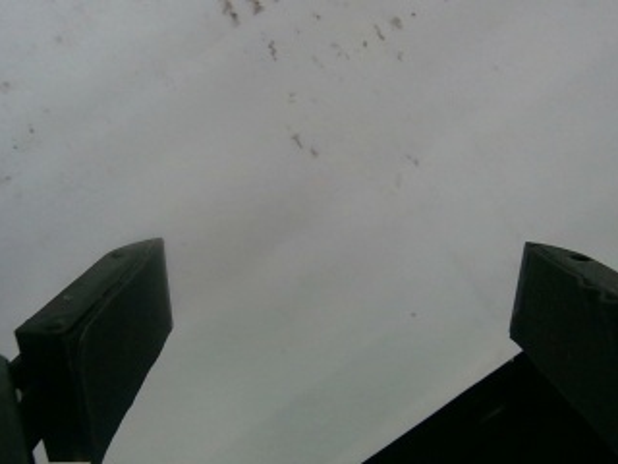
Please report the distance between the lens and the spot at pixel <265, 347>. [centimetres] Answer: about 21.3 centimeters
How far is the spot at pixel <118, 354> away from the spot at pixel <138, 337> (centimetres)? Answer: about 0.8 centimeters
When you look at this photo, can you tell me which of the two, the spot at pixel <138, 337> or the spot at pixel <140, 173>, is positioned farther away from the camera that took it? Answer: the spot at pixel <140, 173>
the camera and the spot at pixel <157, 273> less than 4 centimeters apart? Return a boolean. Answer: false
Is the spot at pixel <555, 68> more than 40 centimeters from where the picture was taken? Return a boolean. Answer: false
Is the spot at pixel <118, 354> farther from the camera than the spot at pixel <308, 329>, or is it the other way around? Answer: the spot at pixel <308, 329>
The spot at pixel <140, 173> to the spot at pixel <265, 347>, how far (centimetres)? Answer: about 10.6 centimeters
